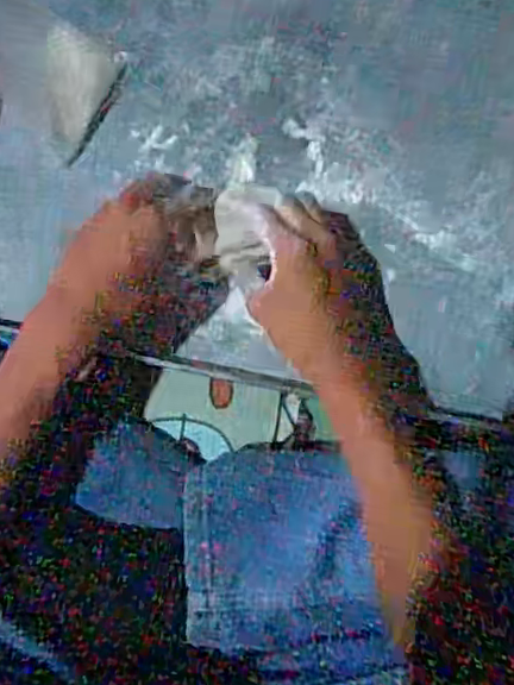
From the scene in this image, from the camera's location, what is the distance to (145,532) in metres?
0.492

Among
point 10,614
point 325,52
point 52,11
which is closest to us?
point 10,614

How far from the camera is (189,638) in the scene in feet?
1.550

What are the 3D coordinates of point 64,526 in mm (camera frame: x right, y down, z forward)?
(-130, 121, 483)

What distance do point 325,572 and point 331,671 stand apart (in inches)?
2.21

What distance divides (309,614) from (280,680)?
0.042 metres

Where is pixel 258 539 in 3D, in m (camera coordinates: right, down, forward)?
(-0.001, 0.130, 0.494)

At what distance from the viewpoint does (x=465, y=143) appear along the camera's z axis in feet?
2.075

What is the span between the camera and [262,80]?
61.5 cm

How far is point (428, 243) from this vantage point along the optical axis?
0.634m

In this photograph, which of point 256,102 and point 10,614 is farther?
point 256,102

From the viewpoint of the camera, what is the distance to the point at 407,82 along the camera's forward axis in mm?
626

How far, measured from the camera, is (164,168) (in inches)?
23.62

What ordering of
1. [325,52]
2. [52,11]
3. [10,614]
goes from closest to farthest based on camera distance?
[10,614]
[52,11]
[325,52]

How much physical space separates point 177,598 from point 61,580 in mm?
76

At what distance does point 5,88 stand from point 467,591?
19.52 inches

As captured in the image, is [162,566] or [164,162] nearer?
[162,566]

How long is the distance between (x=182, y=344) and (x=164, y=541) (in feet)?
0.518

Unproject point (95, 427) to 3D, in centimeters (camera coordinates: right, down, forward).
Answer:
(-12.0, 6.1, 52.8)

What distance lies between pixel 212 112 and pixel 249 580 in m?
0.377

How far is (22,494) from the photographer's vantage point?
47.9cm

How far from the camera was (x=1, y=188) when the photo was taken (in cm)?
56.5
